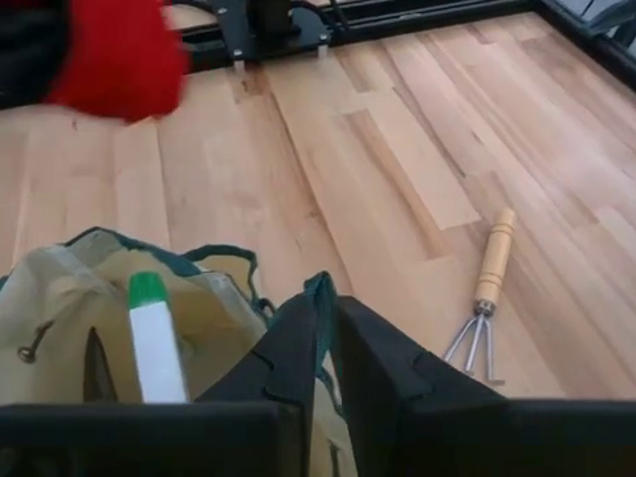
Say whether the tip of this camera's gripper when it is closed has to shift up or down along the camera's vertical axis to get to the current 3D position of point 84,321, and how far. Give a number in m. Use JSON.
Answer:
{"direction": "down", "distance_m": 0.027}

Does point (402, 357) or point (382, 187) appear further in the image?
point (382, 187)

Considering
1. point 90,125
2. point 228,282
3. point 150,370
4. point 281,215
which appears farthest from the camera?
point 90,125

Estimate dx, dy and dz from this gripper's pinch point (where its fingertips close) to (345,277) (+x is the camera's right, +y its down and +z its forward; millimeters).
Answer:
(20, 13, 247)

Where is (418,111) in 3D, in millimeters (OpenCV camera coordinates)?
(109, -139, 483)

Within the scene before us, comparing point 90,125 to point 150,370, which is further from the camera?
point 90,125

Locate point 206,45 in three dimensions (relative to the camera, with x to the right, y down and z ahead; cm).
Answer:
(-13.9, -23.9, 52.4)

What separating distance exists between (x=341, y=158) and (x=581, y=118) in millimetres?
265

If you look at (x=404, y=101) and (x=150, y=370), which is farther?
(x=404, y=101)

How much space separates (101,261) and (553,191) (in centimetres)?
39.3

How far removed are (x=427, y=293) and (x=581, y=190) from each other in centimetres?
19.4

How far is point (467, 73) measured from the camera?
0.53 metres

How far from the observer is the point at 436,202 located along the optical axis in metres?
0.41

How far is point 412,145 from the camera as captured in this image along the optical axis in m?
0.45

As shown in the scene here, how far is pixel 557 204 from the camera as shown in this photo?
407 mm

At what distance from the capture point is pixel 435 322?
335mm

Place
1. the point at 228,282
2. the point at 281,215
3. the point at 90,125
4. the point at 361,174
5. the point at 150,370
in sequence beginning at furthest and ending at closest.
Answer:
the point at 90,125 > the point at 361,174 > the point at 281,215 > the point at 228,282 > the point at 150,370

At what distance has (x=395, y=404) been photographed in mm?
67

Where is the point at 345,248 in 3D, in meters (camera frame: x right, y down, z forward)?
(0.023, 0.009, 0.374)

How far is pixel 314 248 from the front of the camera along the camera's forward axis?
37.3 centimetres

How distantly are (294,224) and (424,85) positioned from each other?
0.832 ft

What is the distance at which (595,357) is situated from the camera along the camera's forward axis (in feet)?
1.06

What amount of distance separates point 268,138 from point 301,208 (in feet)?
0.34

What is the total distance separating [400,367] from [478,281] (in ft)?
0.98

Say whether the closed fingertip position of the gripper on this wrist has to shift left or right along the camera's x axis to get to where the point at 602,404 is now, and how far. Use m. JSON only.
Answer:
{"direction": "right", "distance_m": 0.022}

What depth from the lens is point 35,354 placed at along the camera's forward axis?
200 mm

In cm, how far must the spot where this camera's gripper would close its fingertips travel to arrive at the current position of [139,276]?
9.1
